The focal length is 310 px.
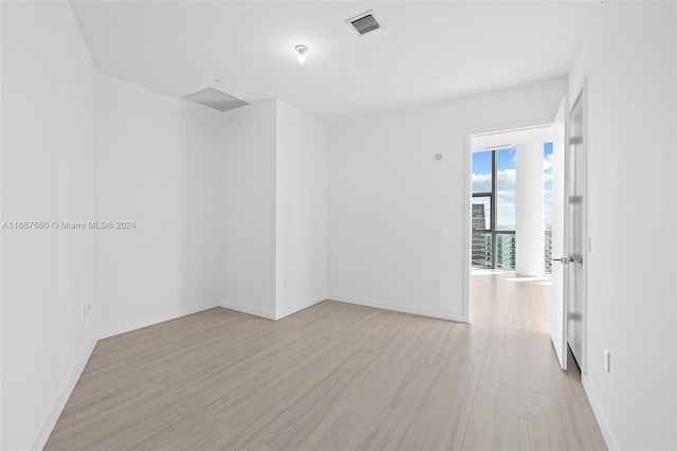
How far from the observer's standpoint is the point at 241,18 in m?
2.25

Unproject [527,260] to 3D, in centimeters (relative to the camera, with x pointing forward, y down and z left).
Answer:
(677, 77, -410)

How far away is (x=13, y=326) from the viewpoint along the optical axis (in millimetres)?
1430

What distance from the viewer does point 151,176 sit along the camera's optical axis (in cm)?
359

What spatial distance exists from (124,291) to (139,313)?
31cm

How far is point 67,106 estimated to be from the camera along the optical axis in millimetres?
2176

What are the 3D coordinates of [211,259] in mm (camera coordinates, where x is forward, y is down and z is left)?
(4258, 470, 1741)

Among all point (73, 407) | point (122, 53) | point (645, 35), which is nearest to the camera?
point (645, 35)

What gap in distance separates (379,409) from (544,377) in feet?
4.49

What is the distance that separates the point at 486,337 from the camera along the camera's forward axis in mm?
3225

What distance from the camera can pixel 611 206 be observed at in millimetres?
1702

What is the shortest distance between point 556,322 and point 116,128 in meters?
4.69

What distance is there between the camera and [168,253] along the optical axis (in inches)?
149

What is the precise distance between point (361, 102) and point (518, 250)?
5.30 m

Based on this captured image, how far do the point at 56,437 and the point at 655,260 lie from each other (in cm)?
306

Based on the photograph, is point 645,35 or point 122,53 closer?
point 645,35

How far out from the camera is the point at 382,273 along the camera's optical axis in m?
4.32

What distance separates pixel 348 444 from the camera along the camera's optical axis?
171 cm

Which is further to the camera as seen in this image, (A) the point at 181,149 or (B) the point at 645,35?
(A) the point at 181,149

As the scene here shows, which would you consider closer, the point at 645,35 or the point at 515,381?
the point at 645,35

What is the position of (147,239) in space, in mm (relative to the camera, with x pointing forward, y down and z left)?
(3564, 163, 2183)

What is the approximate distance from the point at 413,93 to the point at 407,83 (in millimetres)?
293

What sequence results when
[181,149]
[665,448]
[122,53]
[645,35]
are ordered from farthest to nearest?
[181,149], [122,53], [645,35], [665,448]
